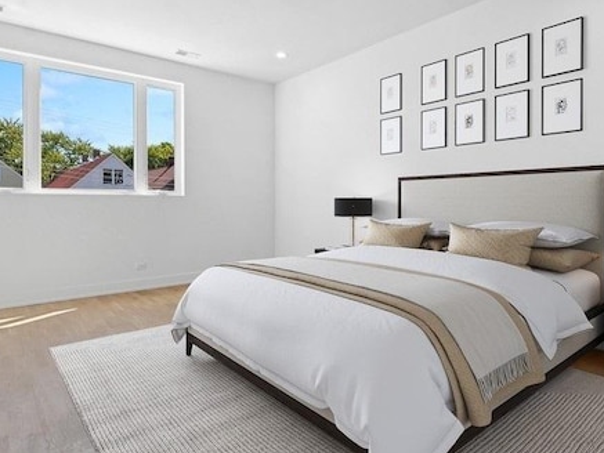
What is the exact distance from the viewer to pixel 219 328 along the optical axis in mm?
2454

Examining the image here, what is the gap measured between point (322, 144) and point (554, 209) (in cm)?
299

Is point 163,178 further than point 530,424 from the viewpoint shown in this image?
Yes

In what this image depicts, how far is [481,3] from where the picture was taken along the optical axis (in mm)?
3544

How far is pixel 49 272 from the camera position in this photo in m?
4.58

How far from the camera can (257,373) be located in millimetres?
2221

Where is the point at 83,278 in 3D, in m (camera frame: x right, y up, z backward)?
(-2.45, -0.58, -4.80)

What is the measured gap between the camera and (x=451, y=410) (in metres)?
1.59

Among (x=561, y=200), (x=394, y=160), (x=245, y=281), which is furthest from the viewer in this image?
(x=394, y=160)

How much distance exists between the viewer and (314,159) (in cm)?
551

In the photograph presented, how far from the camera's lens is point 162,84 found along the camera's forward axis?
532 cm

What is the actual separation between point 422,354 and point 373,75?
12.4ft

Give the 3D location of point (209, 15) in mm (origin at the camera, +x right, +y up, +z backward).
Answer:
(-873, 2003, -3904)

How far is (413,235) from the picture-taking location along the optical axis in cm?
353

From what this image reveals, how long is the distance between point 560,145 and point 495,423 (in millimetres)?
2245

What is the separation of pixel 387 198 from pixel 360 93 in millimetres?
1309

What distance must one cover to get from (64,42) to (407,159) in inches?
154

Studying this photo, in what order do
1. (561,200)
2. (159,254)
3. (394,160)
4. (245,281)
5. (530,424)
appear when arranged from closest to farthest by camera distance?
1. (530,424)
2. (245,281)
3. (561,200)
4. (394,160)
5. (159,254)

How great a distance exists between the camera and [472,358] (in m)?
1.68

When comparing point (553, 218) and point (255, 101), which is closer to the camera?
point (553, 218)

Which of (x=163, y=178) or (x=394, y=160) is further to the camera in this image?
(x=163, y=178)

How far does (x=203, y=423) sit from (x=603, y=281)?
2.82 meters

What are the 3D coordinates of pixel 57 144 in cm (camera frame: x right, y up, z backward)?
(-270, 91, -467)
